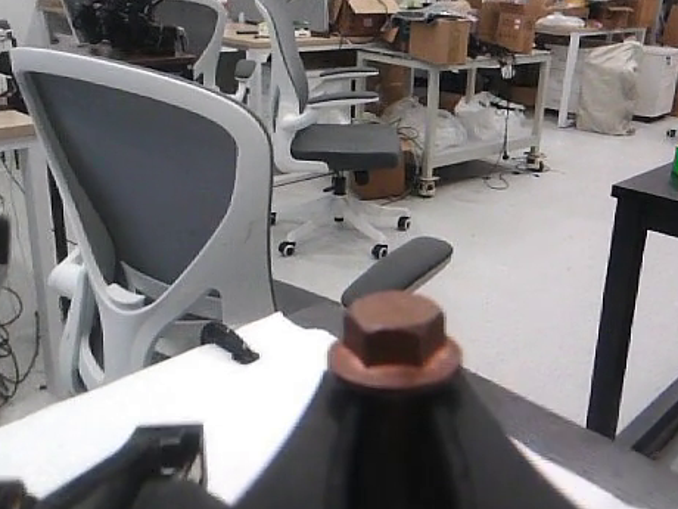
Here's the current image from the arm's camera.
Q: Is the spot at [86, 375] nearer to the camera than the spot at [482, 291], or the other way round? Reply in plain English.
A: the spot at [86, 375]
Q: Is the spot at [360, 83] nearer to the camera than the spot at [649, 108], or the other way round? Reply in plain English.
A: the spot at [360, 83]
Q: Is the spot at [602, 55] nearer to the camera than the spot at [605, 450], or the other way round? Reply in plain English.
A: the spot at [605, 450]
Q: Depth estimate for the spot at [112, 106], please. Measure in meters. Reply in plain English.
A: Maybe 1.02 m.
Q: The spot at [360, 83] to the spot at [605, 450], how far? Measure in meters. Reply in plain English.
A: Around 3.01 m.
